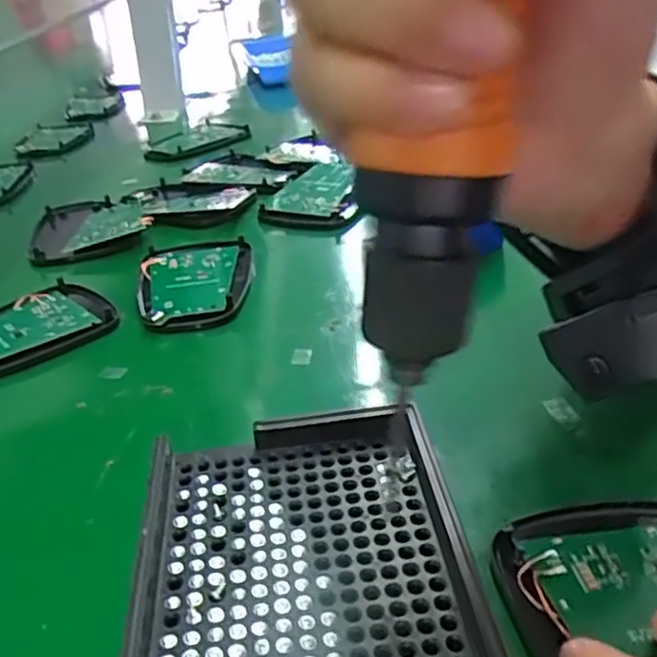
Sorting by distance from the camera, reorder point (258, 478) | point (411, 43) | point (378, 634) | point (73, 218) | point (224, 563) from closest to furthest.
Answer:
point (411, 43)
point (378, 634)
point (224, 563)
point (258, 478)
point (73, 218)

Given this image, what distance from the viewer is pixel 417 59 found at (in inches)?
4.98

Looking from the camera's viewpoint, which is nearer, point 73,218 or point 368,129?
point 368,129

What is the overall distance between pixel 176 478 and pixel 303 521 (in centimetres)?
4.9

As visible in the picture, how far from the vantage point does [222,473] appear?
234 millimetres

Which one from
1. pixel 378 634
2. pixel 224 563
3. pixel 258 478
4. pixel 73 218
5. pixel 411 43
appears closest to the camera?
pixel 411 43

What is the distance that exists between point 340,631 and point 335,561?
0.02m

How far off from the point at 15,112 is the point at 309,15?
1.21 m

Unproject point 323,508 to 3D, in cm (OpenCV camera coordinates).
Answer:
(-0.2, 5.6, 21.7)

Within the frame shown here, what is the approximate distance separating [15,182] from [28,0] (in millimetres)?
1898

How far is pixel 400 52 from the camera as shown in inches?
4.99

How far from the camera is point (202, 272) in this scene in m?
0.39

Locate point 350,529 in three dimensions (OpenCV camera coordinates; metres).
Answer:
(0.007, 0.060, 0.210)

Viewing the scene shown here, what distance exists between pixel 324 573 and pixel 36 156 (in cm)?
57.0

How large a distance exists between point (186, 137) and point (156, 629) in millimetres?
518

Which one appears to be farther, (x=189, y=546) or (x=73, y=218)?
(x=73, y=218)

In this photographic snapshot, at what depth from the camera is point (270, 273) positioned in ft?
1.42

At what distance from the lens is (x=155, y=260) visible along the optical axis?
407 mm

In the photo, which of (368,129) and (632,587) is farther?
(632,587)

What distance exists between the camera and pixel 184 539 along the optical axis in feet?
0.69

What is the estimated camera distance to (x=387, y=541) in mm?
205

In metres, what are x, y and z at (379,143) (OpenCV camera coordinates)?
(0.010, -0.036, 0.138)

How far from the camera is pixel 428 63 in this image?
0.13 metres
